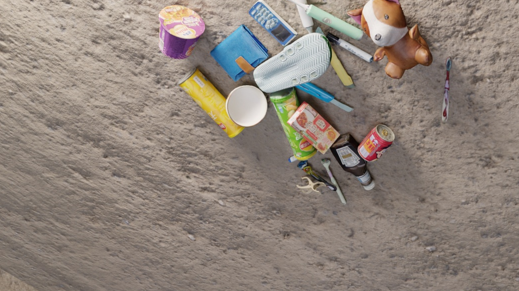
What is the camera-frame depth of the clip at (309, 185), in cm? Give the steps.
Edge pixels: (301, 178), (325, 185)
Real size across the view ≈ 7.8 cm
Size in the image = √((325 - 301)² + (185 - 178)²) = 25 px
Focal length ≈ 460 px
Distance = focal length × real size / size in the image = 460 × 7.8 / 25 = 143.5 cm
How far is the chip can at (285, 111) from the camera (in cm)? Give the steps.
Edge pixels: (281, 90), (305, 160)
Real size across the view ≈ 20.5 cm
Size in the image = √((305 - 281)² + (160 - 90)²) = 74 px
Distance = focal length × real size / size in the image = 460 × 20.5 / 74 = 127.4 cm
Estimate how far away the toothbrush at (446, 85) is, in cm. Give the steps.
Edge pixels: (448, 57), (444, 121)
Real size across the view ≈ 16.0 cm
Size in the image = √((448 - 444)² + (121 - 57)²) = 64 px
Distance = focal length × real size / size in the image = 460 × 16.0 / 64 = 115.0 cm
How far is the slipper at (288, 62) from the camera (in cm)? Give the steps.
Edge pixels: (258, 87), (329, 45)
Real size across the view ≈ 20.7 cm
Size in the image = √((329 - 258)² + (87 - 45)²) = 82 px
Distance = focal length × real size / size in the image = 460 × 20.7 / 82 = 116.1 cm
